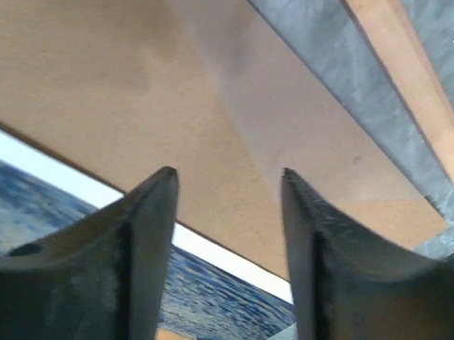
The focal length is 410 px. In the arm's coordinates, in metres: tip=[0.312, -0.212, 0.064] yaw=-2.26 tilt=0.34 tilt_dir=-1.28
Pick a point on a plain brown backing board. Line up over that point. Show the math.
Plain brown backing board: pixel (8, 6)
Going straight down, the gripper lands at: (212, 105)
Error right in the image ≈ -0.071 m
Error up in the image ≈ 0.053 m
Image right, in the arm's axes = (cos(yaw), sin(yaw)) = (cos(-2.26), sin(-2.26)) = (-0.636, -0.772)
Image up, in the arm's axes = (-sin(yaw), cos(yaw)) = (0.772, -0.636)
Move = error right × image right + error up × image up = -0.071 × (-0.636, -0.772) + 0.053 × (0.772, -0.636) = (0.086, 0.021) m
Goal = tip + move = (0.312, -0.212) + (0.086, 0.021) = (0.398, -0.191) m
Distance to move = √(0.086² + 0.021²) = 0.089 m
Lined up to begin with (within 0.02 m)? 0.089 ≥ 0.02, so no
